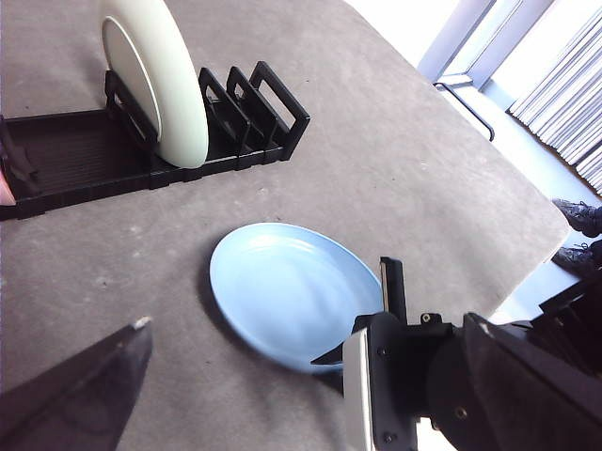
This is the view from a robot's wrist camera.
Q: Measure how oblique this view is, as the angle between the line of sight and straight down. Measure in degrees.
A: 46 deg
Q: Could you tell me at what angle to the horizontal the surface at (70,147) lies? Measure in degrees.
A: 0 deg
